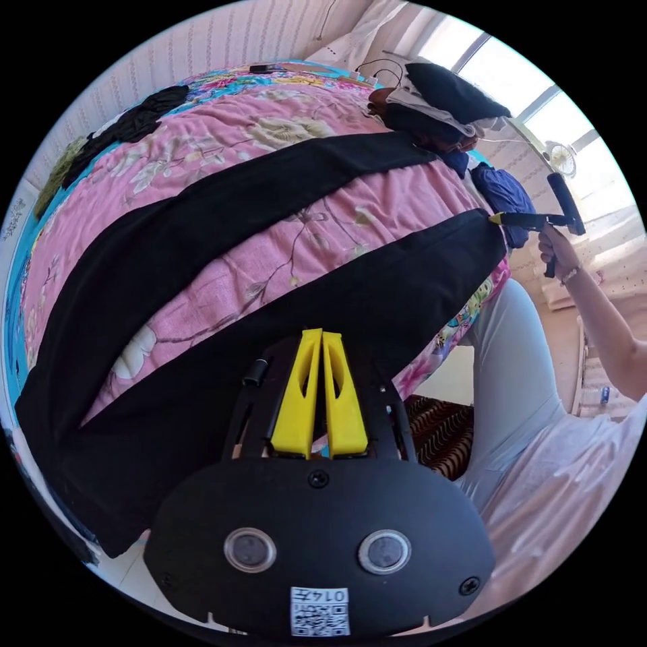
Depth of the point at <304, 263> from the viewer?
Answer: 203 millimetres
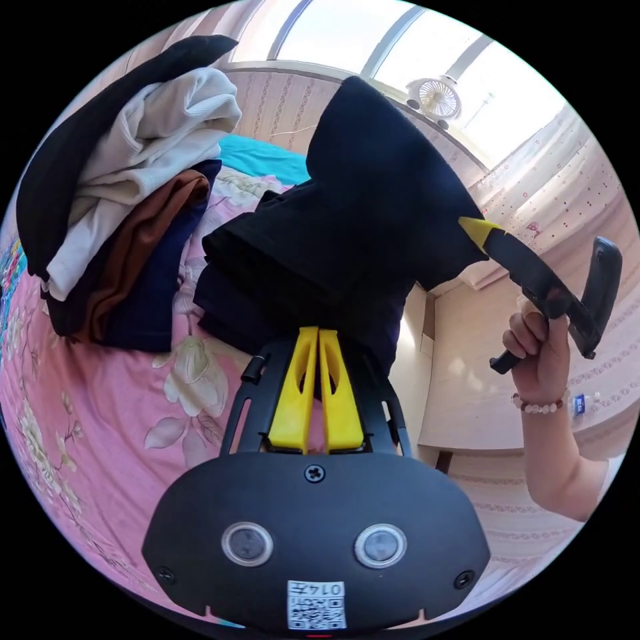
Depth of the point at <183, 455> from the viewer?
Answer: 143 millimetres
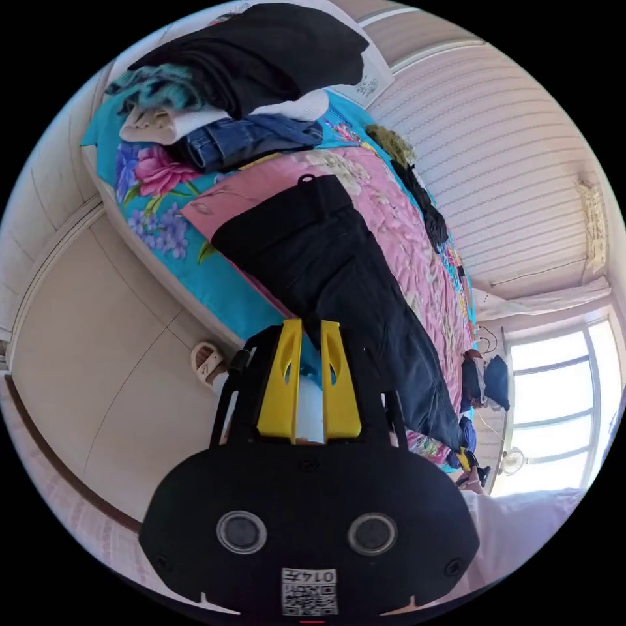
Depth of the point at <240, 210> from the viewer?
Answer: 195 millimetres
